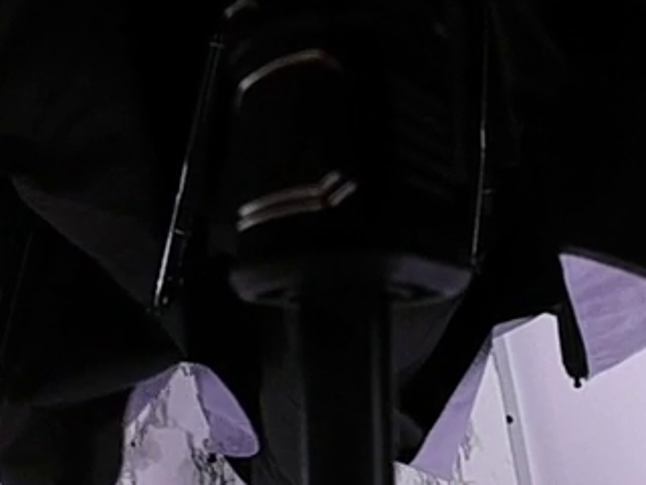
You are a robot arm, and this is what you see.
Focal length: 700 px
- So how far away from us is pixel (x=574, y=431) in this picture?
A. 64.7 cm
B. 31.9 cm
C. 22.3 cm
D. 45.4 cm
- A
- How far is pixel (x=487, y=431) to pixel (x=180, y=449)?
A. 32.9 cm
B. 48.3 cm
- A
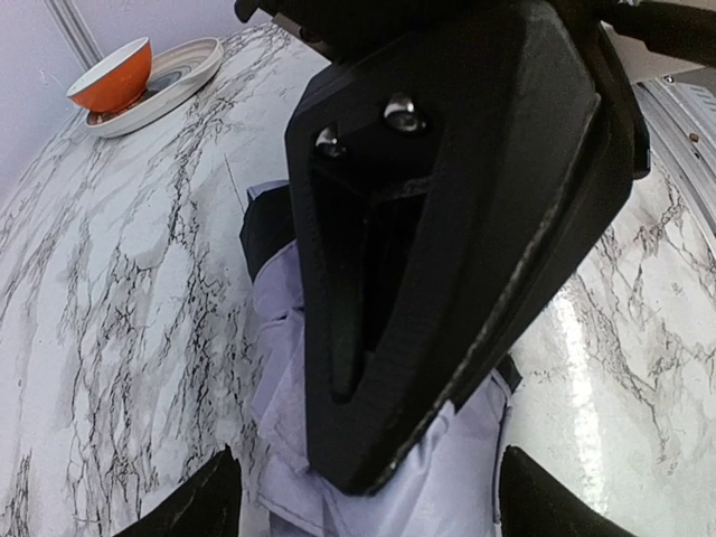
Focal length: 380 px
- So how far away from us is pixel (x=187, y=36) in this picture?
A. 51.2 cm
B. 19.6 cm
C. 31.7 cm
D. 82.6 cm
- A
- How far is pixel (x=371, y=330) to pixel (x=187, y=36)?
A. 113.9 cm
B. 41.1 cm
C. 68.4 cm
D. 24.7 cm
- C
